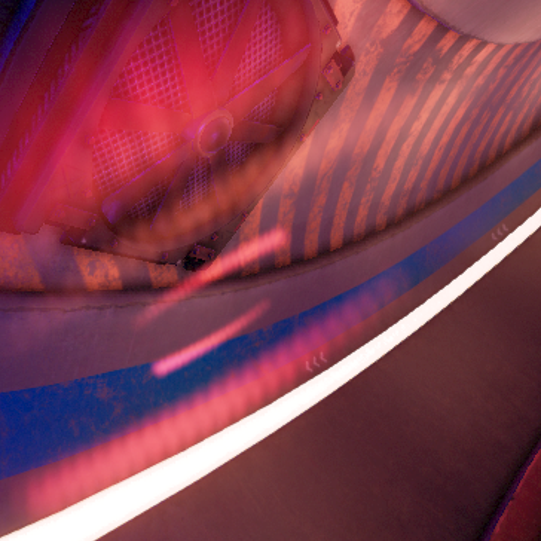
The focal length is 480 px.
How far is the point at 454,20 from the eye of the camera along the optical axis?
491 inches

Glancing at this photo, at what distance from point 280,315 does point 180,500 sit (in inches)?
292

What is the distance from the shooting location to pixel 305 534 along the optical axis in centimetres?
1203

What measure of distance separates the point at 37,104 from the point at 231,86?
3355mm

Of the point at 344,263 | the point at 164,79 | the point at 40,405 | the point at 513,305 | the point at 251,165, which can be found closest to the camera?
the point at 164,79

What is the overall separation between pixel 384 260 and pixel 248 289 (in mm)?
9474

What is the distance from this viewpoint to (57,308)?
8603mm

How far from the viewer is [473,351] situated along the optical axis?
23.0m

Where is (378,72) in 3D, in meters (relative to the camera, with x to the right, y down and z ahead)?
(2.70, -5.12, 13.49)

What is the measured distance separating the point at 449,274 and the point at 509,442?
9.03m

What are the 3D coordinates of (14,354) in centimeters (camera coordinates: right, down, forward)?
(-463, 152, 794)

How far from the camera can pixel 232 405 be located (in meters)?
13.8

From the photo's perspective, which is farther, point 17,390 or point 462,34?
point 462,34

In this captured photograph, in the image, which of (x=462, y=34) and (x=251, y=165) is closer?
(x=251, y=165)

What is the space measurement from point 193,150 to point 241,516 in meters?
8.74

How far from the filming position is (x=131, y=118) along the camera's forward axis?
7.45 metres

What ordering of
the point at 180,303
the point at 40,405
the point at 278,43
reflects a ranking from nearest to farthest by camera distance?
the point at 40,405
the point at 278,43
the point at 180,303

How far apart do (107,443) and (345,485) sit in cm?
785

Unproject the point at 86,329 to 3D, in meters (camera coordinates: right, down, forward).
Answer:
(-3.82, 1.23, 9.35)

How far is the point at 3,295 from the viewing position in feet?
25.8

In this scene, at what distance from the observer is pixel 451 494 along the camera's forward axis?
16.3 metres

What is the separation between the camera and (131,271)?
10.7 m

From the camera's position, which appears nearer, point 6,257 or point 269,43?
point 6,257
